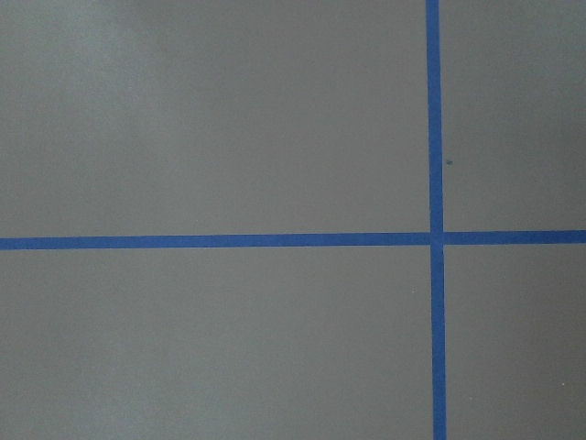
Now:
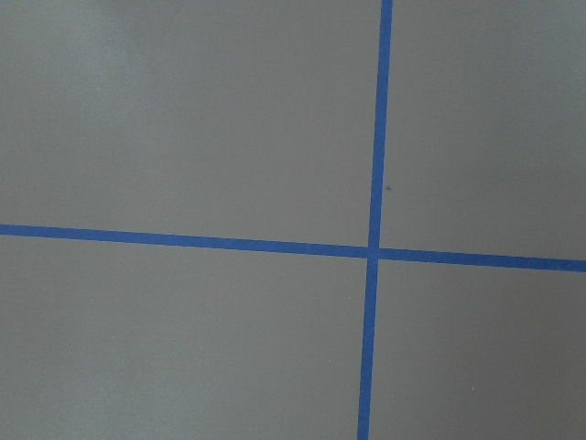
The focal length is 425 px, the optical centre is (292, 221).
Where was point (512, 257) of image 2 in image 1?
out of view
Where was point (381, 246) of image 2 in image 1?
[445, 229]
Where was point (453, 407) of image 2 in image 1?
[541, 406]
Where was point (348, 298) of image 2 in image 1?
[412, 292]
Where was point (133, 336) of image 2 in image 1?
[168, 354]
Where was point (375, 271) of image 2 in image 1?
[441, 259]
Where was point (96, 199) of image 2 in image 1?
[112, 201]
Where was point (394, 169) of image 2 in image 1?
[454, 140]
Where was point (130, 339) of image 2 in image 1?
[165, 357]
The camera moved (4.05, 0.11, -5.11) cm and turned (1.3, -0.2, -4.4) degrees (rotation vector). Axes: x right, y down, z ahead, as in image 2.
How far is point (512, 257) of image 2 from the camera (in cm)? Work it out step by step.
Same point in image 1: out of view, so can't triangulate
Estimated depth ≈ 37.5 cm
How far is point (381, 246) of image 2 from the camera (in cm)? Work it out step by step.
Same point in image 1: (445, 229)
Lens distortion: small
Without the rotation = (445, 229) rotated by (-1.3, 0.2, 4.4) degrees = (445, 250)
Parallax in x = 445 - 381 = 64 px
Pixels from centre = 445 - 292 = 153 px
Depth = (focal length · move right - pixels from centre · move ahead) / parallax = (425 · 4.05 - 153 · (-5.11)) / 64 = (1721.25 - (-781.83)) / 64 = 2503.08 / 64 = 39.1 cm
